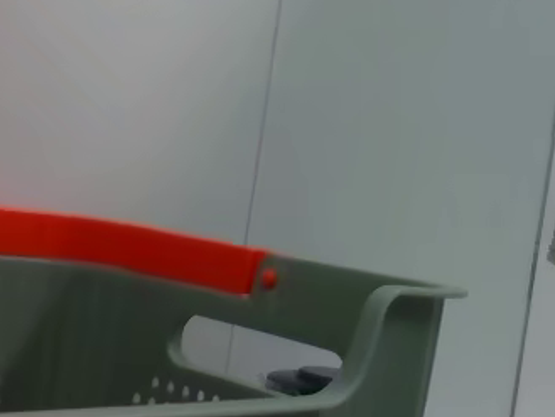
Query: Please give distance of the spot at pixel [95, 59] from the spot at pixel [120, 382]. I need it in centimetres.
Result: Best guess: 17.4 cm.
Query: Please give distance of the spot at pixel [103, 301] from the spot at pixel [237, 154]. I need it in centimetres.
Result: Best guess: 15.8 cm.
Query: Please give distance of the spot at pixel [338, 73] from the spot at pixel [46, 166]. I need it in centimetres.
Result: Best guess: 23.5 cm.
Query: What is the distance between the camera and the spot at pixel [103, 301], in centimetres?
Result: Approximately 52.6 cm.
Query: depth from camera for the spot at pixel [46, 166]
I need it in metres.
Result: Somewhere near 0.549 m.
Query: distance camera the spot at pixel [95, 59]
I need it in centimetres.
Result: I'd say 56.2 cm.
